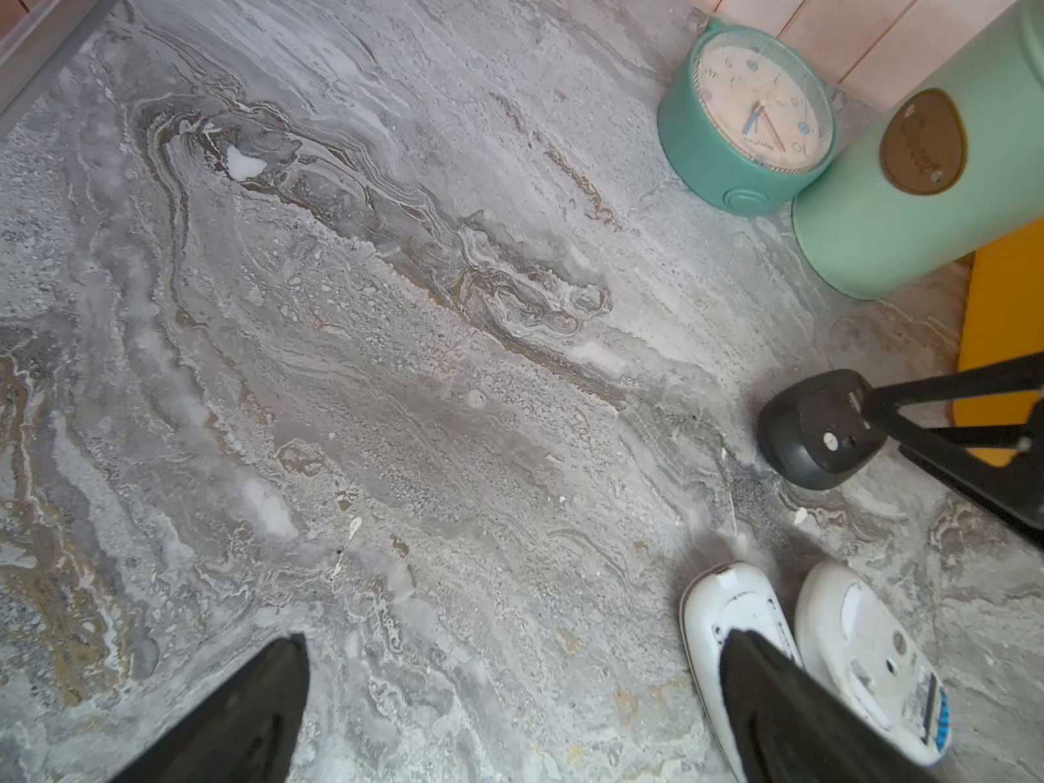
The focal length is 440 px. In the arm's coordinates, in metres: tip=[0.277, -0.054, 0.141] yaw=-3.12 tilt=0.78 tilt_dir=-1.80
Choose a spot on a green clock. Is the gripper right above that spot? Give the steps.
Green clock: at (744, 121)
Where the gripper would land: (450, 586)
Offset right in the picture ≈ 0.184 m
Offset up in the picture ≈ 0.275 m
Picture right, in the arm's axes = (cos(yaw), sin(yaw)) = (cos(-3.12), sin(-3.12)) = (-1.000, -0.022)
Picture up, in the arm's axes = (-sin(yaw), cos(yaw)) = (0.022, -1.000)
Move = offset right * picture right + offset up * picture up = 0.184 * (-1.000, -0.022) + 0.275 * (0.022, -1.000) = (-0.178, -0.279) m
Goal = tip + move = (0.277, -0.054) + (-0.178, -0.279) = (0.099, -0.333) m
Distance to move = sqrt((-0.178)^2 + (-0.279)^2) = 0.331 m
Lined up (within 0.02 m)? 0.331 >= 0.02, so no
